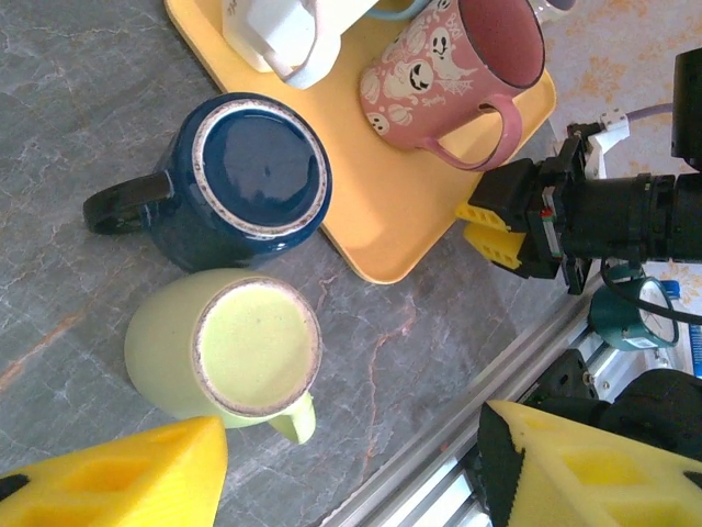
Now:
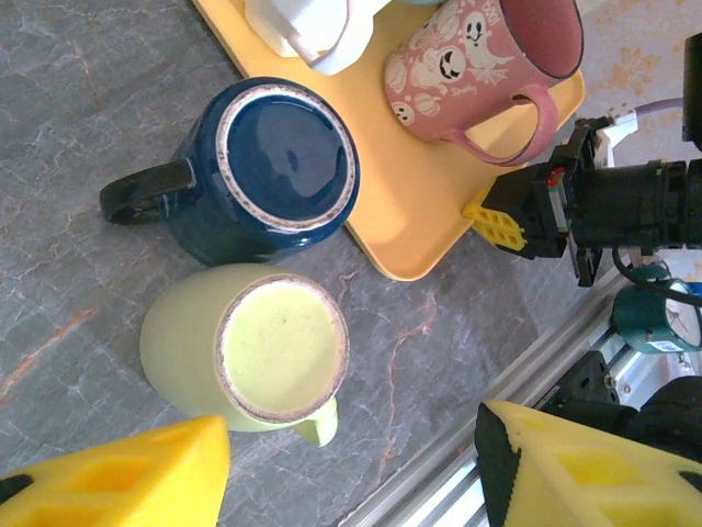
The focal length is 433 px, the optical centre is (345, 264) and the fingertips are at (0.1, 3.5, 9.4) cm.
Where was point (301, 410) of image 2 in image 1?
[276, 405]
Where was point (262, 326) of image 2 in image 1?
[237, 326]
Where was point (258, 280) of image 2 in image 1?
[232, 283]
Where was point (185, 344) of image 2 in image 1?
[165, 345]
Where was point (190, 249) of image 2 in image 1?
[172, 257]
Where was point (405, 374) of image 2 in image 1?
[385, 375]
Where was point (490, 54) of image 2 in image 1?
[456, 66]
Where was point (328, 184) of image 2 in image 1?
[301, 192]
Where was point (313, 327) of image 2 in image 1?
[286, 326]
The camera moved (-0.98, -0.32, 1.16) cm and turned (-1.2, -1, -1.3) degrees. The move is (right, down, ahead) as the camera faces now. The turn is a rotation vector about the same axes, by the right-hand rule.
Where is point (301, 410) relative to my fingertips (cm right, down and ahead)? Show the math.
Same point in image 1: (276, 405)
Lens distortion: small
Corrected for the turn = (276, 405) rotated by (1.2, 1, 1.3) degrees = (281, 393)
Disparity in x = 281 − 301 = -20 px
Pixels from centre = 281 − 345 = -64 px
Depth = (focal length × move right − pixels from centre × move ahead) / disparity = (433 × (-0.98) − (-64) × 1.16) / (-20) = (-424.34 − (-74.24)) / (-20) = -350.1 / (-20) = 17.5 cm
Right of the camera = (x − centre x) × depth / focal length = (301 − 345) × 17.5 / 433 = -1.8 cm
Down from the camera = (y − centre y) × depth / focal length = (410 − 264) × 17.5 / 433 = 5.9 cm
Offset = (right, down, depth) − fingertips = (-1.8, 5.9, 17.5) − (0.1, 3.5, 9.4) = (-1.9, 2.4, 8.1) cm
Between the fingers? no
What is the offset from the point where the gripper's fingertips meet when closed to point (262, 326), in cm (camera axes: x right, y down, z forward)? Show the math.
Same point in image 1: (237, 326)
Lens distortion: small
Corrected for the turn = (237, 326) rotated by (1.2, 1, 1.3) degrees = (244, 314)
Disparity in x = 244 − 262 = -18 px
Pixels from centre = 244 − 345 = -101 px
Depth = (focal length × move right − pixels from centre × move ahead) / disparity = (433 × (-0.98) − (-101) × 1.16) / (-18) = (-424.34 − (-117.16)) / (-18) = -307.18 / (-18) = 17.1 cm
Right of the camera = (x − centre x) × depth / focal length = (262 − 345) × 17.1 / 433 = -3.3 cm
Down from the camera = (y − centre y) × depth / focal length = (326 − 264) × 17.1 / 433 = 2.4 cm
Offset = (right, down, depth) − fingertips = (-3.3, 2.4, 17.1) − (0.1, 3.5, 9.4) = (-3.4, -1.1, 7.7) cm
Between the fingers? no
